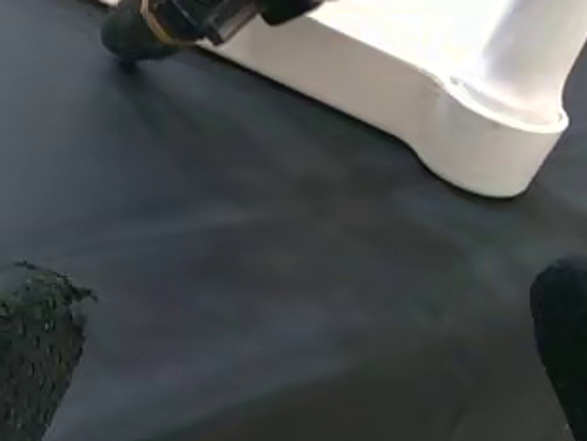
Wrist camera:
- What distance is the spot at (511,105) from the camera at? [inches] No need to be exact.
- 14 in or so.
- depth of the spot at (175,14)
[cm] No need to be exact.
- Estimated at 32 cm.
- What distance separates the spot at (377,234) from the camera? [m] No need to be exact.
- It's roughly 0.31 m from the lens.
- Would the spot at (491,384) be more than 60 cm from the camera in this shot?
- No
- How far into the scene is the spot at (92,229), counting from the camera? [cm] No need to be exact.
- Close to 26 cm.
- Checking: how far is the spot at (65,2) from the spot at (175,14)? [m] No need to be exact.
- About 0.10 m, straight-line.
